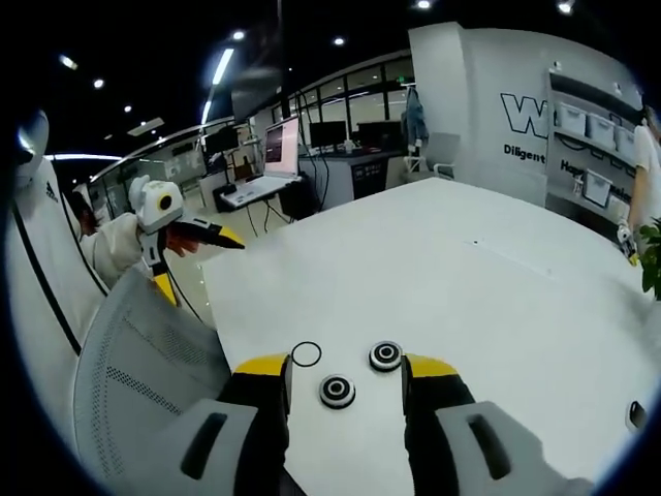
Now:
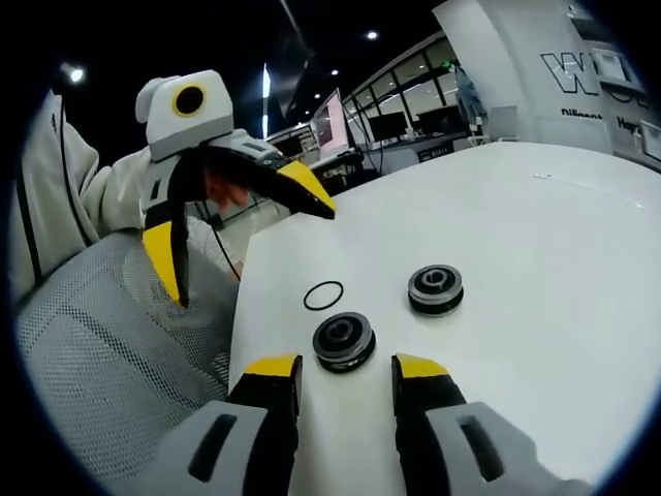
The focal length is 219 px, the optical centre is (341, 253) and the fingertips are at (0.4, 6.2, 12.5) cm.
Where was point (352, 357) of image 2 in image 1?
[344, 401]
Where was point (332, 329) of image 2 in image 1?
[331, 386]
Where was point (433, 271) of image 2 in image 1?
[385, 346]
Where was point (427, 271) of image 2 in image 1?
[381, 346]
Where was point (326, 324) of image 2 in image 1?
[326, 383]
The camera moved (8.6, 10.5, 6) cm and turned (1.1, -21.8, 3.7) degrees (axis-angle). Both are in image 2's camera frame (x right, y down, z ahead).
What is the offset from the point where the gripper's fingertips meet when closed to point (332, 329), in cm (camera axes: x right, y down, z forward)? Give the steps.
Same point in image 1: (331, 386)
Lens distortion: large, but it mostly cancels out here
Without the rotation = (331, 386) rotated by (-1.1, 21.8, -3.7) degrees = (427, 399)
Shift in x = 427 - 332 = 95 px
Pixels from centre = 427 - 341 = 86 px
Depth = (focal length * move right - pixels from centre * move ahead) / shift = (219 * 8.6 - 86 * 6) / 95 = (1883.4 - 516) / 95 = 1367.4 / 95 = 14.4 cm
Right of the camera ≈ -0.6 cm
Down from the camera ≈ 5.2 cm
Offset = (right, down, depth) - fingertips = (-0.6, 5.2, 14.4) - (0.4, 6.2, 12.5) = (-1.0, -1.0, 1.9) cm
Is that point where the fingertips would close? no
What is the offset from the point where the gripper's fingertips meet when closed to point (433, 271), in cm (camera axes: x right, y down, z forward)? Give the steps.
Same point in image 1: (385, 346)
Lens distortion: too large to triangulate
Depth by eye ≈ 15.6 cm
Right of the camera ≈ 7.0 cm
Down from the camera ≈ 1.4 cm
Offset = (right, down, depth) - fingertips = (7.0, 1.4, 15.6) - (0.4, 6.2, 12.5) = (6.6, -4.8, 3.1) cm
Is that point where the fingertips would close? no
